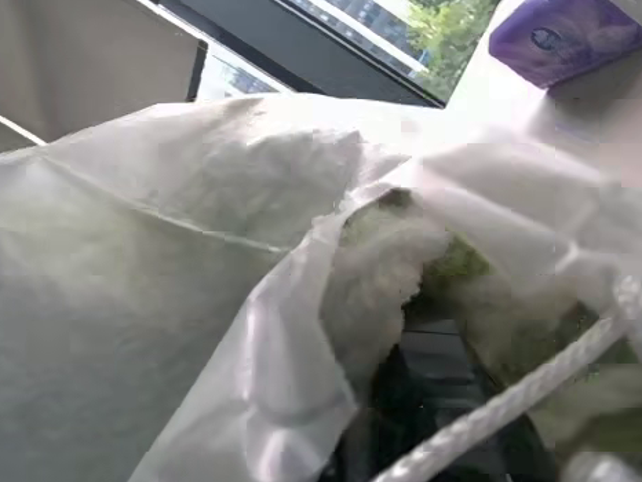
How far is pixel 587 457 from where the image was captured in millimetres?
85

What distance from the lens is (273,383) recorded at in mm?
79

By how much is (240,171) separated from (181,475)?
0.206 ft

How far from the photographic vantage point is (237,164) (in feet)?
0.379

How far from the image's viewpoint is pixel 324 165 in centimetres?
11.4

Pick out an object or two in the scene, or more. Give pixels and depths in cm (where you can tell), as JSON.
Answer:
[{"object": "small light-green fluffy terry towel", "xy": [394, 267], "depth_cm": 7.8}, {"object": "cream cord drawstrings", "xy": [487, 422]}]

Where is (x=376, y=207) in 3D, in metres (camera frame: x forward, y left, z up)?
(0.082, -0.008, 0.005)

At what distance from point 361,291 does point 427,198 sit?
0.019m

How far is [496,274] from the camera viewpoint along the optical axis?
0.088 metres

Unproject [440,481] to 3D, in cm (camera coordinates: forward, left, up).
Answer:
(7.5, -1.6, -3.3)

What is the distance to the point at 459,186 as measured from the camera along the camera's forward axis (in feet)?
0.295

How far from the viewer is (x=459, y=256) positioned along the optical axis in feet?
0.292

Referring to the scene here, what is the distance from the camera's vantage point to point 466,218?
86 millimetres
